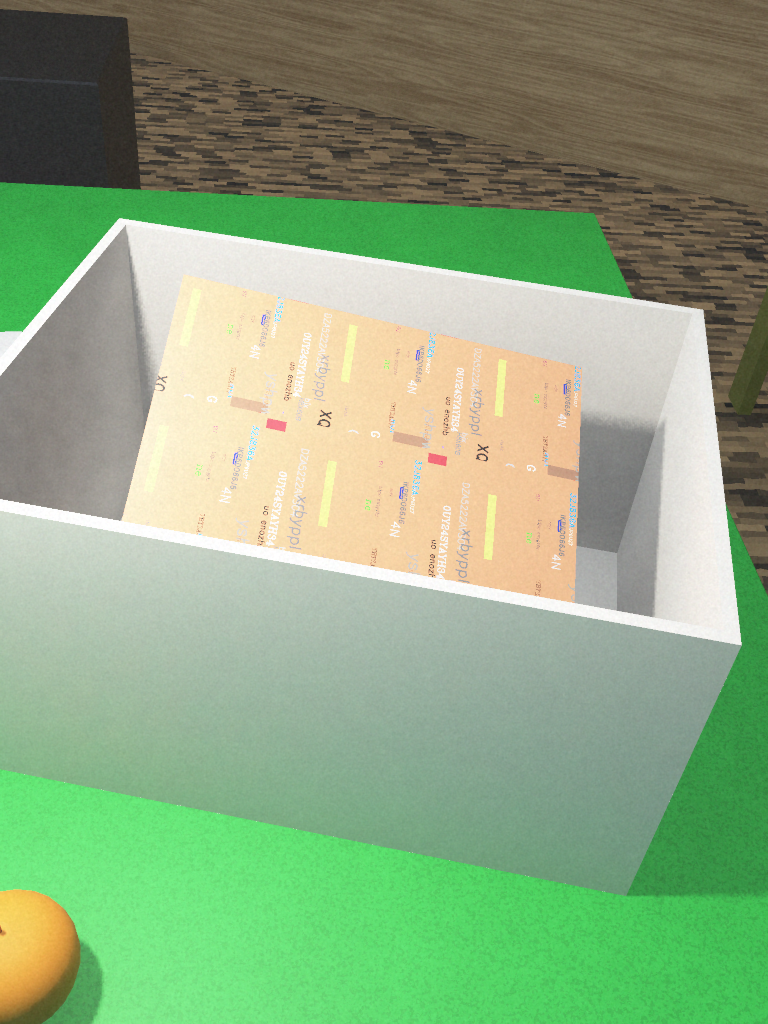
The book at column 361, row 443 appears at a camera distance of 56.7 centimetres.
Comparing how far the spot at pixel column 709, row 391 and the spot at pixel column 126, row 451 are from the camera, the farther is the spot at pixel column 126, row 451.
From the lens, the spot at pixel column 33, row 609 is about 52.9 centimetres away.
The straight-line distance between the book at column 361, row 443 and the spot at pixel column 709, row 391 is 21.1 centimetres.
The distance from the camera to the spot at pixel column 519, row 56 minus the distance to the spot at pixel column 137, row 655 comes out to 264.3 centimetres.
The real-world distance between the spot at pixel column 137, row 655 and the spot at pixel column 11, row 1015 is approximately 17.6 centimetres.
